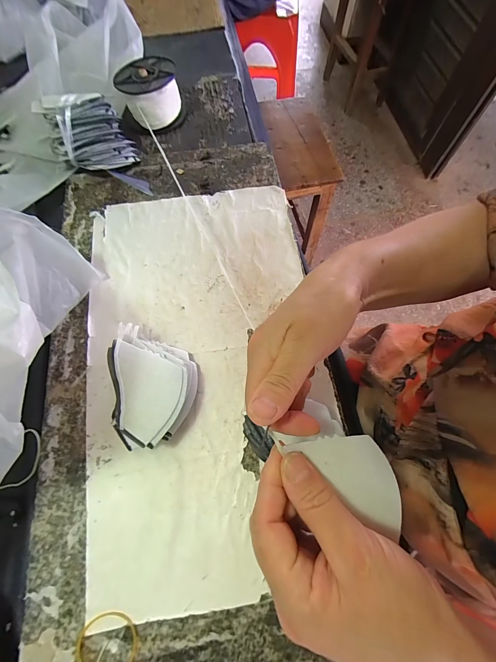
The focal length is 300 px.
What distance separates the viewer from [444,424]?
0.256 m

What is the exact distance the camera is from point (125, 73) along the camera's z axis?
0.429 meters

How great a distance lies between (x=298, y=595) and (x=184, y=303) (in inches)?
10.84

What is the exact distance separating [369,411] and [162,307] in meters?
0.309

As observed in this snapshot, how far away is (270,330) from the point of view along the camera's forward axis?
0.197 metres

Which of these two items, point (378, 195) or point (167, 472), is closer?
point (167, 472)

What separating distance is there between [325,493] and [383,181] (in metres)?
1.619

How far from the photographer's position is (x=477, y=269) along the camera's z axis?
0.853 feet

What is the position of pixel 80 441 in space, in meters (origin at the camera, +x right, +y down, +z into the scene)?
(-0.163, 0.108, 0.291)

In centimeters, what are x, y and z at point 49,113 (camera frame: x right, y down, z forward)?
(-24.7, -27.1, 37.1)

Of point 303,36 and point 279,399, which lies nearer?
point 279,399

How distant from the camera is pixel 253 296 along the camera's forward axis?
351 millimetres

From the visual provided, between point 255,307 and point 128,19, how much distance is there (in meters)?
0.474

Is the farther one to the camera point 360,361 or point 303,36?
point 303,36

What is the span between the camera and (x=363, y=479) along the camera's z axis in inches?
7.67

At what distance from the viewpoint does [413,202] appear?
1.386m

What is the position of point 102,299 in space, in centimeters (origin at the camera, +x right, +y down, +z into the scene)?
(-17.0, -3.7, 34.9)

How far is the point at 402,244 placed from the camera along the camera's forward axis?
0.244 metres

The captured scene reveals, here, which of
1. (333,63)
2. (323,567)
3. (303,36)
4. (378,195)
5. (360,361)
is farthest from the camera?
(303,36)

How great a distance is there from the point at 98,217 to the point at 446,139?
1.583m

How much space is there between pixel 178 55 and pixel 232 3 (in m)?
0.732

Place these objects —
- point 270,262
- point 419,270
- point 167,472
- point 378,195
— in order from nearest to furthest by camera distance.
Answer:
1. point 419,270
2. point 167,472
3. point 270,262
4. point 378,195

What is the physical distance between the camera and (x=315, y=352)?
182 mm
